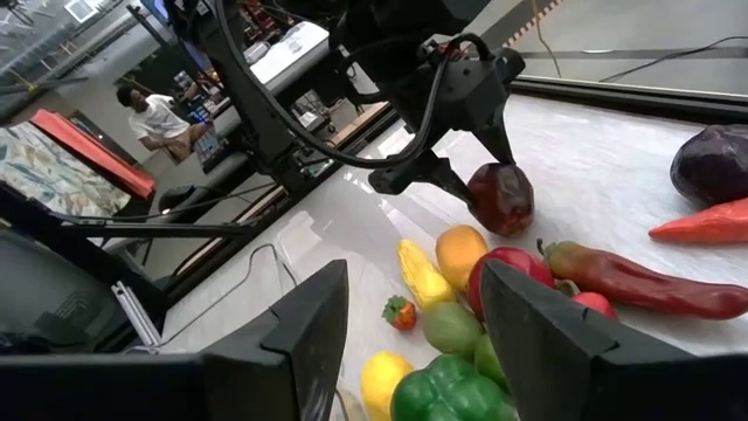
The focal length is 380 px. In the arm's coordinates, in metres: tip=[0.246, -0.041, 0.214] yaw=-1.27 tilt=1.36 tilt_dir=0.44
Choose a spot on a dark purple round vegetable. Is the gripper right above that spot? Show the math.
Dark purple round vegetable: pixel (712, 164)
Going straight down, the gripper lands: below the picture
Offset right in the picture ~ 0.176 m
Offset up in the picture ~ 0.181 m
Picture right, in the arm's axes = (cos(yaw), sin(yaw)) = (cos(-1.27), sin(-1.27)) = (0.296, -0.955)
Picture up, in the arm's axes = (-sin(yaw), cos(yaw)) = (0.955, 0.296)
Move = offset right * picture right + offset up * picture up = 0.176 * (0.296, -0.955) + 0.181 * (0.955, 0.296) = (0.225, -0.115) m
Goal = tip + move = (0.246, -0.041) + (0.225, -0.115) = (0.471, -0.156) m
Length of the move = sqrt(0.225**2 + (-0.115)**2) = 0.253 m
Lined up (within 0.02 m)? 0.253 >= 0.02, so no
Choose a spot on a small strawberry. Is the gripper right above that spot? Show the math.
Small strawberry: pixel (400, 311)
Going straight down, the gripper lands: below the picture
Offset right in the picture ~ -0.110 m
Offset up in the picture ~ 0.183 m
Picture right, in the arm's axes = (cos(yaw), sin(yaw)) = (cos(-1.27), sin(-1.27)) = (0.296, -0.955)
Picture up, in the arm's axes = (-sin(yaw), cos(yaw)) = (0.955, 0.296)
Move = offset right * picture right + offset up * picture up = -0.110 * (0.296, -0.955) + 0.183 * (0.955, 0.296) = (0.142, 0.159) m
Goal = tip + move = (0.246, -0.041) + (0.142, 0.159) = (0.388, 0.118) m
Length of the move = sqrt(0.142**2 + 0.159**2) = 0.213 m
Lined up (within 0.02 m)? 0.213 >= 0.02, so no
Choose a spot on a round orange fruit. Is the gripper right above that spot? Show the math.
Round orange fruit: pixel (461, 252)
Going straight down, the gripper lands: below the picture
Offset right in the picture ~ -0.029 m
Offset up in the picture ~ 0.207 m
Picture right, in the arm's axes = (cos(yaw), sin(yaw)) = (cos(-1.27), sin(-1.27)) = (0.296, -0.955)
Picture up, in the arm's axes = (-sin(yaw), cos(yaw)) = (0.955, 0.296)
Move = offset right * picture right + offset up * picture up = -0.029 * (0.296, -0.955) + 0.207 * (0.955, 0.296) = (0.189, 0.089) m
Goal = tip + move = (0.246, -0.041) + (0.189, 0.089) = (0.435, 0.048) m
Length of the move = sqrt(0.189**2 + 0.089**2) = 0.209 m
Lined up (within 0.02 m)? 0.209 >= 0.02, so no
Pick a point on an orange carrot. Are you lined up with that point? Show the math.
Orange carrot: pixel (703, 222)
Going straight down, the gripper lands: below the picture
Offset right in the picture ~ 0.153 m
Offset up in the picture ~ 0.159 m
Picture right, in the arm's axes = (cos(yaw), sin(yaw)) = (cos(-1.27), sin(-1.27)) = (0.296, -0.955)
Picture up, in the arm's axes = (-sin(yaw), cos(yaw)) = (0.955, 0.296)
Move = offset right * picture right + offset up * picture up = 0.153 * (0.296, -0.955) + 0.159 * (0.955, 0.296) = (0.197, -0.099) m
Goal = tip + move = (0.246, -0.041) + (0.197, -0.099) = (0.443, -0.140) m
Length of the move = sqrt(0.197**2 + (-0.099)**2) = 0.220 m
Lined up (within 0.02 m)? 0.220 >= 0.02, so no
